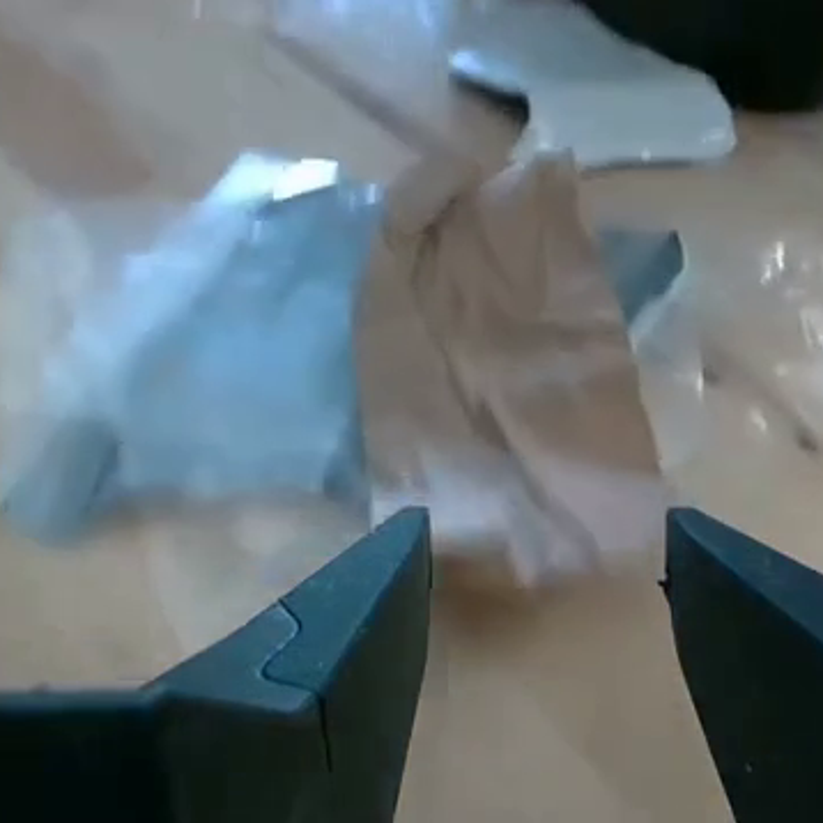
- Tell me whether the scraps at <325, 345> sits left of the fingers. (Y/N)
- Y
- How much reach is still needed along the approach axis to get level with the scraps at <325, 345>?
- The scraps at <325, 345> is 77 millimeters ahead.
